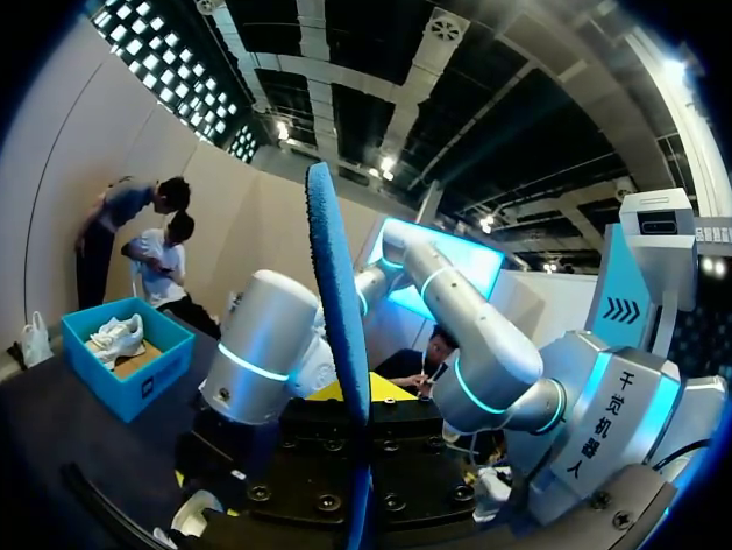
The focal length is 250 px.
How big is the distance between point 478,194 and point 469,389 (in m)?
6.93

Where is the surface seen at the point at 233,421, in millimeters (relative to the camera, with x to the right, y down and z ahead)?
(-156, 172, 222)

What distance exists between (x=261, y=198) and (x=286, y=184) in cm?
31.9

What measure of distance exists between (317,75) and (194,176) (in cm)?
382.2

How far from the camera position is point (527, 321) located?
2397 millimetres

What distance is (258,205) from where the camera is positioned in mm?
2402

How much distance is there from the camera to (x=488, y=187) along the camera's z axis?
18.334 ft

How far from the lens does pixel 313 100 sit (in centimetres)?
472.5

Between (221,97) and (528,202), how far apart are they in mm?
8509

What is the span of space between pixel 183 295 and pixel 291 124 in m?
6.46

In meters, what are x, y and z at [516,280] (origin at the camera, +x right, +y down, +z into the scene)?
(1.623, 0.050, 2.311)

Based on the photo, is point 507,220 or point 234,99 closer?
point 234,99

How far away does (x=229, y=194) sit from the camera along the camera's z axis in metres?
2.26

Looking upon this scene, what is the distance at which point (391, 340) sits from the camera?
84.32 inches

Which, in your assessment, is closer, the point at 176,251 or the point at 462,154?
the point at 176,251

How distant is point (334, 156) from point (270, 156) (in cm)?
207.4

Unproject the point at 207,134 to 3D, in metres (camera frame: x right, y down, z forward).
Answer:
(-4.106, -3.688, 4.665)

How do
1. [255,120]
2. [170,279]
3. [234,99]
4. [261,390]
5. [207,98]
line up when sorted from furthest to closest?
1. [255,120]
2. [234,99]
3. [207,98]
4. [170,279]
5. [261,390]

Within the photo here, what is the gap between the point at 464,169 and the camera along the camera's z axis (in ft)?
17.50

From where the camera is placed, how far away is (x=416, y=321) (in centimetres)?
212.2

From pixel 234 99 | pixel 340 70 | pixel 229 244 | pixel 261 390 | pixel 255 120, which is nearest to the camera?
pixel 261 390

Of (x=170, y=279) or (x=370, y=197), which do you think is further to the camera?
(x=370, y=197)

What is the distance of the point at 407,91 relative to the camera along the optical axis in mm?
3718
